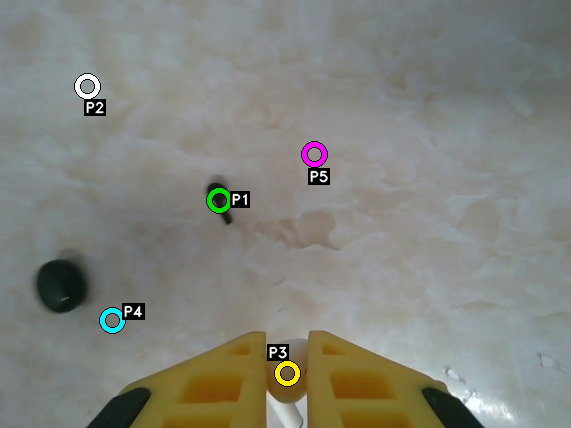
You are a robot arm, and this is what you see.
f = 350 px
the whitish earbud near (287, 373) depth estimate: 3.4 in
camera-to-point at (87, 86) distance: 12.0 in
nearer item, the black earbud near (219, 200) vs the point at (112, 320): the black earbud near (219, 200)
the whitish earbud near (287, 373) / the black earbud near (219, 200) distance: 7.3 in
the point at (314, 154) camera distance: 9.4 in
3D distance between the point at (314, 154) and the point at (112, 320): 9.2 in
